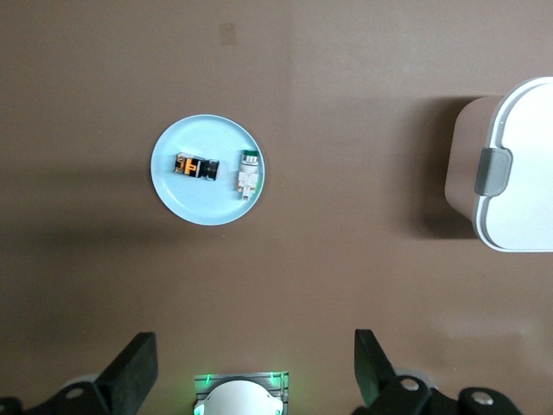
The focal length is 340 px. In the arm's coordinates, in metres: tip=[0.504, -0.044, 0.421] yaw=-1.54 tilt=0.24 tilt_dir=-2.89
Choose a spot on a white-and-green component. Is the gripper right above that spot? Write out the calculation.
White-and-green component: at (247, 172)
Going straight down, the gripper lands at: (259, 170)
Gap right in the image ≈ -0.019 m
Gap up in the image ≈ 0.001 m
Image right, in the arm's axes = (cos(yaw), sin(yaw)) = (cos(-1.54), sin(-1.54)) = (0.031, -1.000)
Image up, in the arm's axes = (-sin(yaw), cos(yaw)) = (1.000, 0.031)
Move = gap right * image right + gap up * image up = -0.019 * (0.031, -1.000) + 0.001 * (1.000, 0.031) = (0.000, 0.019) m
New position = tip + move = (0.504, -0.044) + (0.000, 0.019) = (0.504, -0.025) m
Length of the move = sqrt(0.000^2 + 0.019^2) = 0.019 m
Lined up (within 0.02 m)? 0.019 < 0.02, so yes
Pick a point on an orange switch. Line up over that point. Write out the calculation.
Orange switch: at (192, 167)
Going straight down, the gripper lands at: (259, 170)
Gap right in the image ≈ -0.107 m
Gap up in the image ≈ 0.012 m
Image right, in the arm's axes = (cos(yaw), sin(yaw)) = (cos(-1.54), sin(-1.54)) = (0.031, -1.000)
Image up, in the arm's axes = (-sin(yaw), cos(yaw)) = (1.000, 0.031)
Move = gap right * image right + gap up * image up = -0.107 * (0.031, -1.000) + 0.012 * (1.000, 0.031) = (0.009, 0.107) m
New position = tip + move = (0.504, -0.044) + (0.009, 0.107) = (0.513, 0.063) m
Length of the move = sqrt(0.009^2 + 0.107^2) = 0.107 m
Lined up to begin with (within 0.02 m)? 0.107 >= 0.02, so no
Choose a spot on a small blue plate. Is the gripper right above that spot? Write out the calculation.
Small blue plate: at (194, 200)
Going straight down, the gripper lands at: (259, 170)
Gap right in the image ≈ -0.114 m
Gap up in the image ≈ -0.050 m
Image right, in the arm's axes = (cos(yaw), sin(yaw)) = (cos(-1.54), sin(-1.54)) = (0.031, -1.000)
Image up, in the arm's axes = (-sin(yaw), cos(yaw)) = (1.000, 0.031)
Move = gap right * image right + gap up * image up = -0.114 * (0.031, -1.000) + (-0.050) * (1.000, 0.031) = (-0.054, 0.112) m
New position = tip + move = (0.504, -0.044) + (-0.054, 0.112) = (0.450, 0.068) m
Length of the move = sqrt((-0.054)^2 + 0.112^2) = 0.124 m
Lined up (within 0.02 m)? 0.124 >= 0.02, so no
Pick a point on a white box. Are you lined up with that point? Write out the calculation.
White box: at (509, 172)
Going straight down, the gripper lands at: (259, 170)
Gap right in the image ≈ 0.336 m
Gap up in the image ≈ 0.013 m
Image right, in the arm's axes = (cos(yaw), sin(yaw)) = (cos(-1.54), sin(-1.54)) = (0.031, -1.000)
Image up, in the arm's axes = (-sin(yaw), cos(yaw)) = (1.000, 0.031)
Move = gap right * image right + gap up * image up = 0.336 * (0.031, -1.000) + 0.013 * (1.000, 0.031) = (0.023, -0.336) m
New position = tip + move = (0.504, -0.044) + (0.023, -0.336) = (0.527, -0.380) m
Length of the move = sqrt(0.023^2 + (-0.336)^2) = 0.337 m
Lined up (within 0.02 m)? 0.337 >= 0.02, so no
